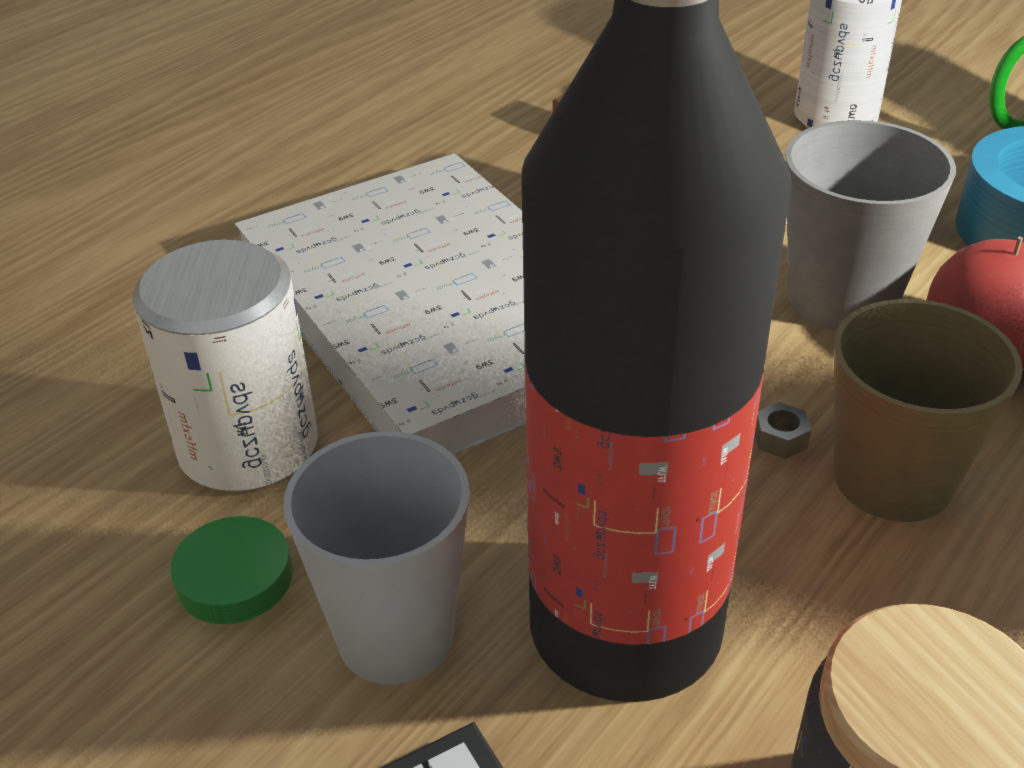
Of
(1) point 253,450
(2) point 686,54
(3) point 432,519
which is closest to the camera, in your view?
(2) point 686,54

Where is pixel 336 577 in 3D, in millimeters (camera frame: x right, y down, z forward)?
(-68, 75, 460)

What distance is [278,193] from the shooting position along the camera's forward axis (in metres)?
0.829

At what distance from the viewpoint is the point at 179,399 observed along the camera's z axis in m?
0.568

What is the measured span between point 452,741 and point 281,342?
0.203m

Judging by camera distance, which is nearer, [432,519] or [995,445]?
[432,519]

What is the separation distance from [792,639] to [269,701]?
0.232 meters

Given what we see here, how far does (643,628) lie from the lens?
1.559 feet

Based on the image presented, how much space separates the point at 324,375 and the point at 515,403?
11.9 cm

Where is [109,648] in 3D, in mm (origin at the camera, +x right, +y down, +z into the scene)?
(-181, 119, 535)

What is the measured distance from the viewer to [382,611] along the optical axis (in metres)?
0.474

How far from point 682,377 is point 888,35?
535 millimetres

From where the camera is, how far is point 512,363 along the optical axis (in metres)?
0.640

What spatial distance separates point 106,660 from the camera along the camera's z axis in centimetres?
53.0

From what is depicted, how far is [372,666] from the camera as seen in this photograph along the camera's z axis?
50.7 centimetres

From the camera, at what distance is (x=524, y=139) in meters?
0.879

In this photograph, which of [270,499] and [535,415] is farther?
[270,499]
